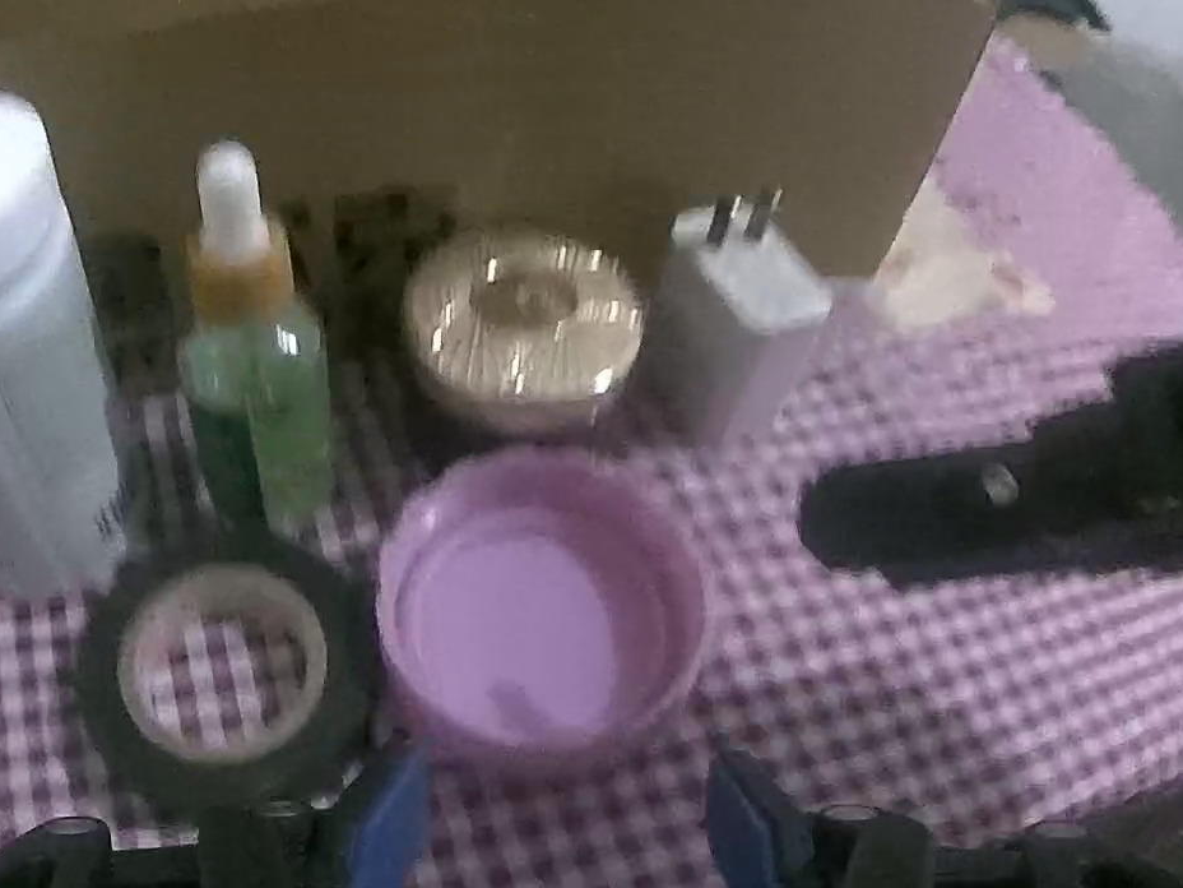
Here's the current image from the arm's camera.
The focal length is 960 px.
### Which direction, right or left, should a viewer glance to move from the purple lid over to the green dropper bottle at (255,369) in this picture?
Left.

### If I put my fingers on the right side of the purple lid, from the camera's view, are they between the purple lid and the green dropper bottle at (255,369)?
No.

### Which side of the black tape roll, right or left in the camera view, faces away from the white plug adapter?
Left.

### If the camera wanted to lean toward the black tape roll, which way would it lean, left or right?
Left.

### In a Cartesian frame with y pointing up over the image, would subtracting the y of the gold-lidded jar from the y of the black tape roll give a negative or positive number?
Negative.

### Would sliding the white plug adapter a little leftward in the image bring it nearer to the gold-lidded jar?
Yes.

